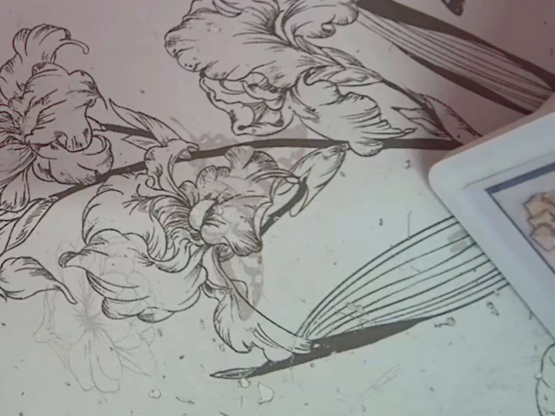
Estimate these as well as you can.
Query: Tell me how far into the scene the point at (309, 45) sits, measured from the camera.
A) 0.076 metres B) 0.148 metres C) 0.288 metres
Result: C) 0.288 metres
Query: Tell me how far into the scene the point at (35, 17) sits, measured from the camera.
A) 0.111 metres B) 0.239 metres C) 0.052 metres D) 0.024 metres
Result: B) 0.239 metres
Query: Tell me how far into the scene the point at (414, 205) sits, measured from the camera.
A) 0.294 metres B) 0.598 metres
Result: A) 0.294 metres
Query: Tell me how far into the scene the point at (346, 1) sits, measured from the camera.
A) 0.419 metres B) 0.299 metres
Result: B) 0.299 metres
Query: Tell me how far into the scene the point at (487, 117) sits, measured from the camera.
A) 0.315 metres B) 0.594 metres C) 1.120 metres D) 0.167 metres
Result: A) 0.315 metres
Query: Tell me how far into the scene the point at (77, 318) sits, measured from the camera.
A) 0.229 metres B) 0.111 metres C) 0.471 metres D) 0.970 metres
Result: A) 0.229 metres
